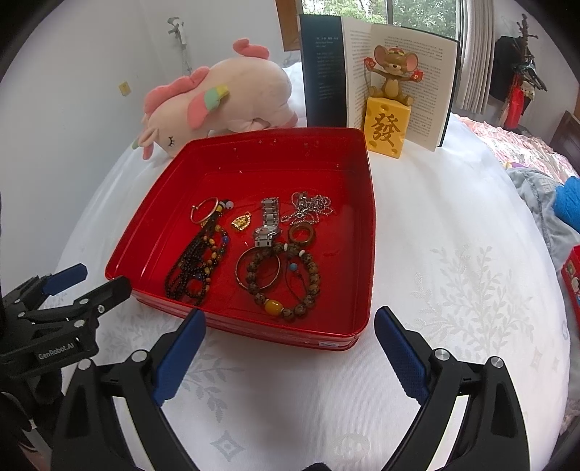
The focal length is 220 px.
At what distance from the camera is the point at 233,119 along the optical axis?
13.23 inches

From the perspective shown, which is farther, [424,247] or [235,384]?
[424,247]

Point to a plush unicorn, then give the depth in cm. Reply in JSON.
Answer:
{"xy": [225, 101], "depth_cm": 29.5}

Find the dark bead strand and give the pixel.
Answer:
[196, 268]

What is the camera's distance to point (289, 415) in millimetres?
145

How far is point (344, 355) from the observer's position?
0.17 m

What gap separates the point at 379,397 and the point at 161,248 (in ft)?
0.97

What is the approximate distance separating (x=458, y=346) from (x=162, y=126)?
497 millimetres

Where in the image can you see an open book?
[357,47]

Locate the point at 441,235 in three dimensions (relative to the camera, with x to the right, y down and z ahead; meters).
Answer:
(0.174, -0.013, 0.211)

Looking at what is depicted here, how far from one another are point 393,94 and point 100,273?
52.4 centimetres

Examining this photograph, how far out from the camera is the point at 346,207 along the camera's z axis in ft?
0.83

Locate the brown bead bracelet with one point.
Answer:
(290, 283)

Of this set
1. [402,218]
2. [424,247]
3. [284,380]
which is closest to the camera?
[284,380]

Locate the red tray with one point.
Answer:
(366,232)

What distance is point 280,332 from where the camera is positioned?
0.14m

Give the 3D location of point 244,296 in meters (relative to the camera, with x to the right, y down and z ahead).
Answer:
(-0.044, 0.048, 0.211)

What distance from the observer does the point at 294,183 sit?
287mm

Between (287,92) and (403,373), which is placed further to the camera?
(287,92)

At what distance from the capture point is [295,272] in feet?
0.70

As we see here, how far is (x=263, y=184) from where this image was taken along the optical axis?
29.6 centimetres

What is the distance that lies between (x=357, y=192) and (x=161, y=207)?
0.804 feet

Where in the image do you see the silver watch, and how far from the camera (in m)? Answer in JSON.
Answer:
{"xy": [268, 225], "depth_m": 0.248}
